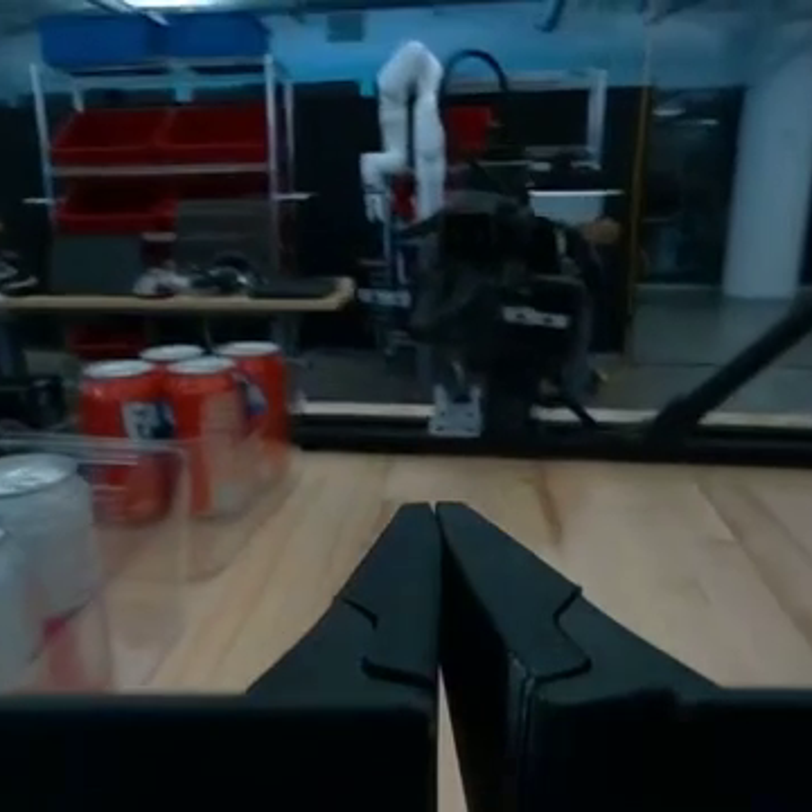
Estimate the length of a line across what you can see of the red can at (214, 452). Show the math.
Physical size ~ 12.4 cm
Opposite edges: (196, 360), (226, 511)
Size in the image = sqrt((226 - 196)**2 + (511 - 360)**2) = 154 px
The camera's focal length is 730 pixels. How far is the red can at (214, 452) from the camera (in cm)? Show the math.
Depth = focal length * physical size / size in the image = 730 * 12.4 / 154 = 58.8 cm
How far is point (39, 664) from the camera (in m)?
0.31
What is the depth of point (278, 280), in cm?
287.6
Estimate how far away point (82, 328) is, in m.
3.62
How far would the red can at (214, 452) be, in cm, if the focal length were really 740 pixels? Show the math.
Depth = focal length * physical size / size in the image = 740 * 12.4 / 154 = 59.6 cm
